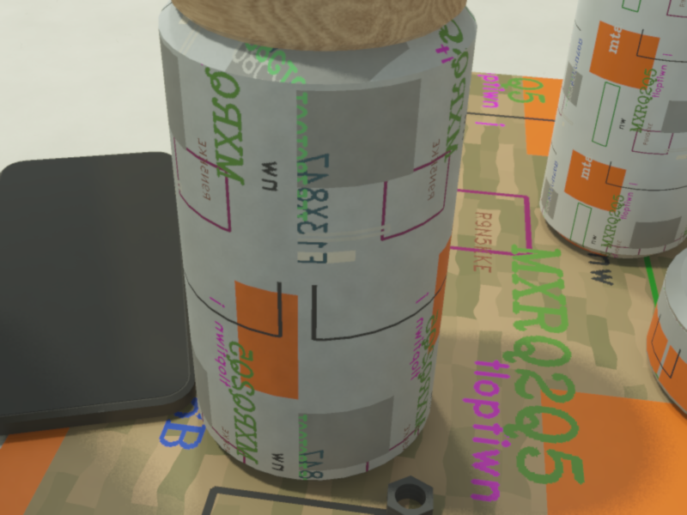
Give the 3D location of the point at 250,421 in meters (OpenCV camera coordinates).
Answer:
(-0.026, 0.046, 0.239)

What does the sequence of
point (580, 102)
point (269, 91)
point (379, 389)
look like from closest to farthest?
point (269, 91), point (379, 389), point (580, 102)

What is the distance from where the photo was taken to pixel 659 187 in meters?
0.322

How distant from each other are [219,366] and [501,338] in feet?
0.381

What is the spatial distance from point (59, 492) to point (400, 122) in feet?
0.491

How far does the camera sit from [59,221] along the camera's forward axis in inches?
13.61

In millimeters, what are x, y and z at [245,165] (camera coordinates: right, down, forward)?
(-22, -20, 189)

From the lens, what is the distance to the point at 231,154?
18.9cm

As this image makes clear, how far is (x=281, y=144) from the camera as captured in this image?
7.21 inches

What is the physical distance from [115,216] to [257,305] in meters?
0.157

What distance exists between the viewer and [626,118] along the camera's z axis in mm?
309

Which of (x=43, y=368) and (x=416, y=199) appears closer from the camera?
(x=416, y=199)

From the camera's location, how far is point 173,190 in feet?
1.201

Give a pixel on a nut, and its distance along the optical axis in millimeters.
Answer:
(411,492), 248 millimeters

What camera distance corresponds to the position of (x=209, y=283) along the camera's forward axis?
0.717 ft

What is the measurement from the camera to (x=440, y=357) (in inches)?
11.77

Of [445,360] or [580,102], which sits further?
[580,102]

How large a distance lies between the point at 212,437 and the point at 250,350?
5.7cm
